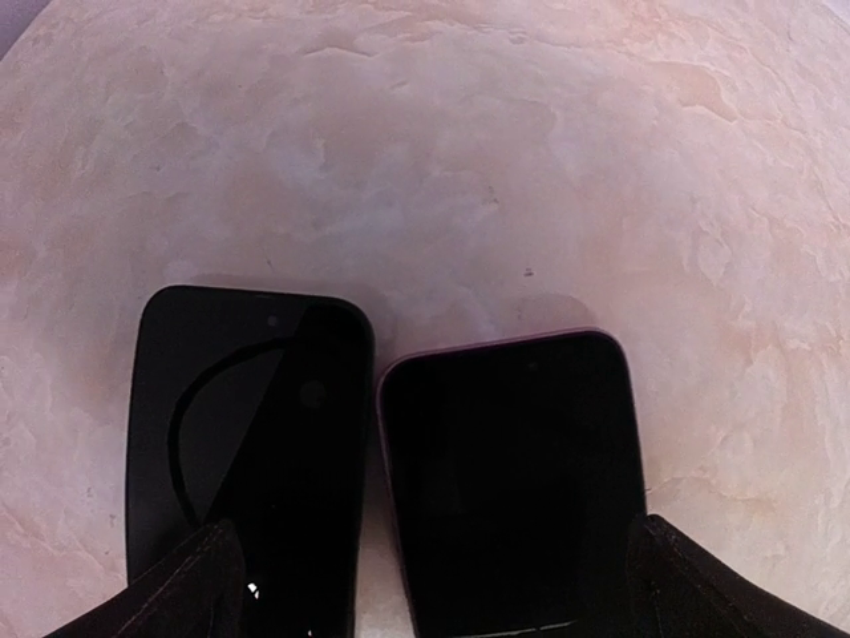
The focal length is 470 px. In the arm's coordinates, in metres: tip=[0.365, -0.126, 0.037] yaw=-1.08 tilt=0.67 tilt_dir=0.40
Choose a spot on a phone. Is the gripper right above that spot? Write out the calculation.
Phone: at (511, 451)
Spot straight below the gripper: (425, 530)
Offset right in the picture ≈ 0.022 m
Offset up in the picture ≈ 0.021 m
Picture right, in the arm's axes = (cos(yaw), sin(yaw)) = (cos(-1.08), sin(-1.08)) = (0.471, -0.882)
Picture up, in the arm's axes = (-sin(yaw), cos(yaw)) = (0.882, 0.471)
Move = offset right × picture right + offset up × picture up = 0.022 × (0.471, -0.882) + 0.021 × (0.882, 0.471) = (0.029, -0.010) m
New position = tip + move = (0.365, -0.126) + (0.029, -0.010) = (0.394, -0.136) m
Length of the move = √(0.029² + (-0.010)²) = 0.031 m
Lined up (within 0.02 m)? 0.031 ≥ 0.02, so no
